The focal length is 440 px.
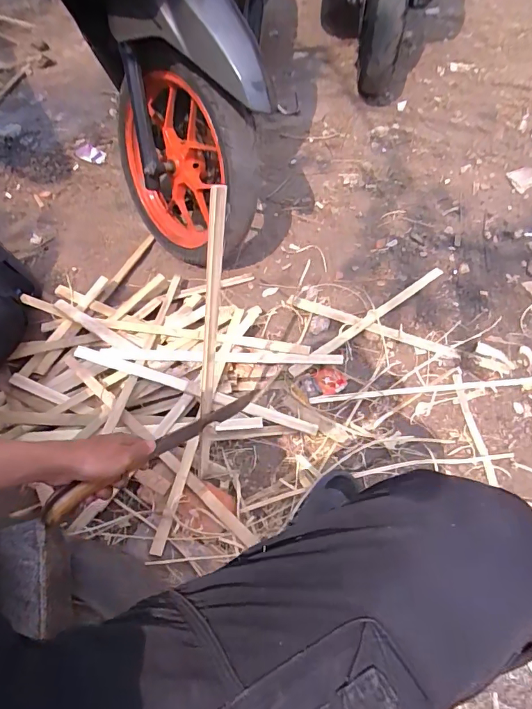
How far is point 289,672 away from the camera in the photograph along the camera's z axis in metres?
0.234

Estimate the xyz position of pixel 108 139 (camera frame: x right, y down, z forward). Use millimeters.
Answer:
(-551, -755, 1558)

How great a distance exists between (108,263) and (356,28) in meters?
2.007

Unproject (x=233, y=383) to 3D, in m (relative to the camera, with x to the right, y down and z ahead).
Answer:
(-0.070, 0.062, 0.955)

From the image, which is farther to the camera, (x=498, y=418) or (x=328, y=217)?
(x=328, y=217)

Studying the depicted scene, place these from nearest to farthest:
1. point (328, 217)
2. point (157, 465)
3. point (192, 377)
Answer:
point (157, 465) < point (192, 377) < point (328, 217)

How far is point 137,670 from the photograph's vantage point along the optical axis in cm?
27.2

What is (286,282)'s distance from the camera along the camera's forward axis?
1.132m

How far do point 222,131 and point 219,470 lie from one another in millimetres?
654

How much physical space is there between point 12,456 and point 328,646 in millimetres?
382

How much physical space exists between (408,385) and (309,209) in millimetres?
670

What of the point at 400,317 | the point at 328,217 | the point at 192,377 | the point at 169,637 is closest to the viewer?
the point at 169,637

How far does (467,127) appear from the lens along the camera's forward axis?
166.8 cm

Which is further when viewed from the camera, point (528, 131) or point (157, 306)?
point (528, 131)

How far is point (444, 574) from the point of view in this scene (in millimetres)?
235

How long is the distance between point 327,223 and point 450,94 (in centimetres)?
102.5

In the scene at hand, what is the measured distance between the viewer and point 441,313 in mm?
1063

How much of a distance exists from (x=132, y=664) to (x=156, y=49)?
1.000 meters

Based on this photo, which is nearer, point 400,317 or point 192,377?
point 192,377

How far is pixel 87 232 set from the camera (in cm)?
133.1

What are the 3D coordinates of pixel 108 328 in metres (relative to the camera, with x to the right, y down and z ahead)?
(-0.345, -0.057, 0.978)

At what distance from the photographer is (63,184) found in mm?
1463

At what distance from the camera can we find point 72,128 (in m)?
1.666
